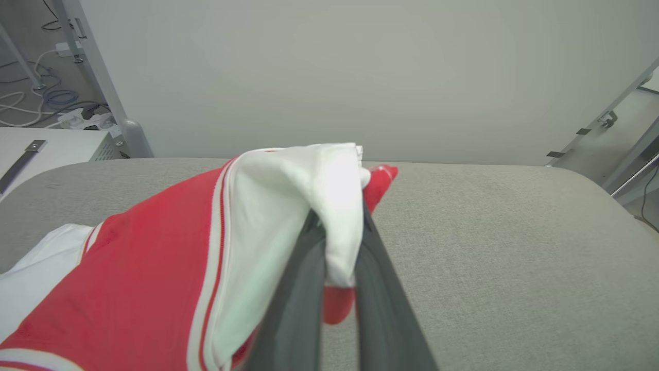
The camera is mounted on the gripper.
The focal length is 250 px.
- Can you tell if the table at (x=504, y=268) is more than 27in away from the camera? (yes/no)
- no
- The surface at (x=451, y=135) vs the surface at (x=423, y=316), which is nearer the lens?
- the surface at (x=423, y=316)
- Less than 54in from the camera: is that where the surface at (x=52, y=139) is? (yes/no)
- yes
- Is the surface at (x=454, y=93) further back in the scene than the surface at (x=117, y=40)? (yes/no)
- yes
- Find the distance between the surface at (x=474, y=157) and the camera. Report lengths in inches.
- 28.8in
